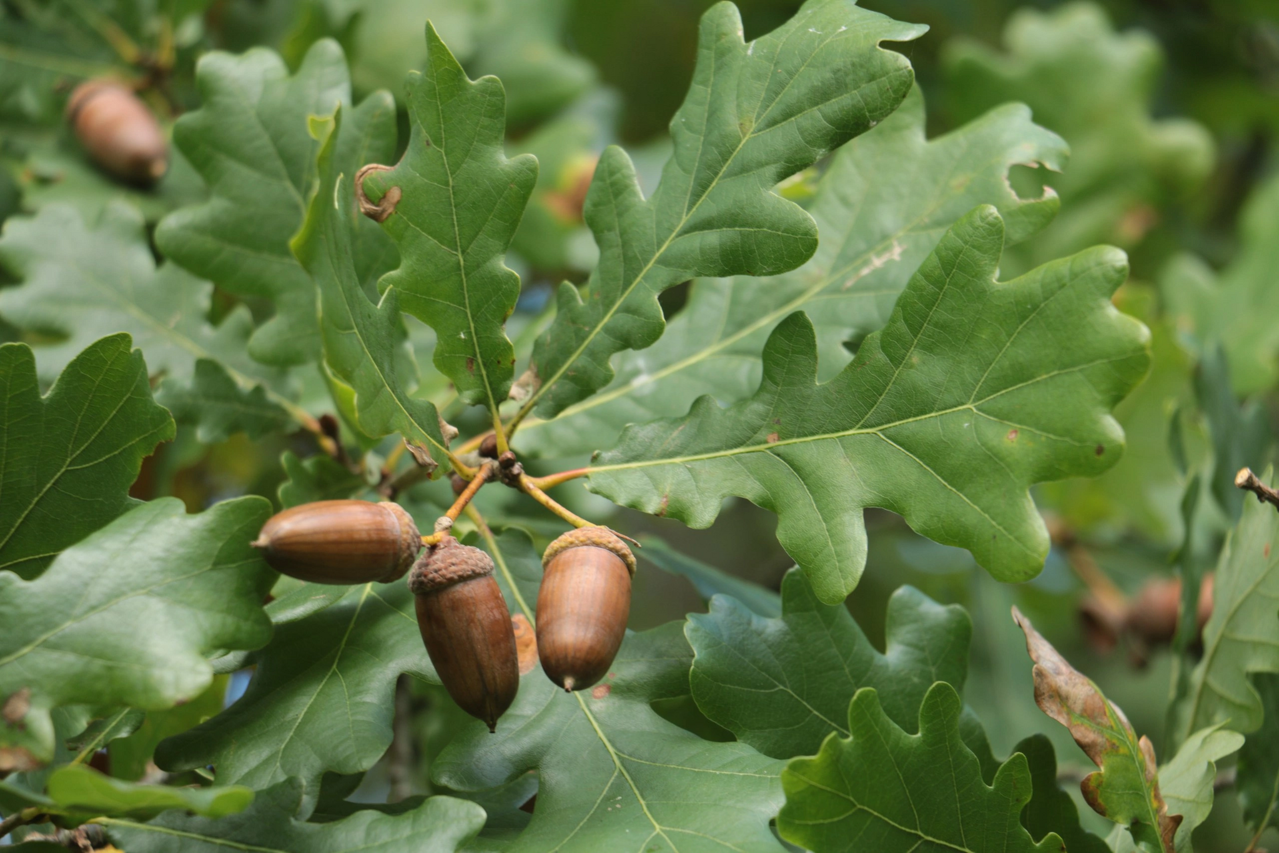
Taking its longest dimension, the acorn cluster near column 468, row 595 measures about 0.06 metres.
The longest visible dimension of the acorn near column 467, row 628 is 0.03 metres.
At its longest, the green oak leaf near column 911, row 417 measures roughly 0.09 metres.
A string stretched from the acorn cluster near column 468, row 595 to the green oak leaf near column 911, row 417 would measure 0.08 metres.
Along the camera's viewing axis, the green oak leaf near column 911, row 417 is 0.24 metres out.
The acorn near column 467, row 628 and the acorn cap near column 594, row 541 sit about 0.03 metres from each other.
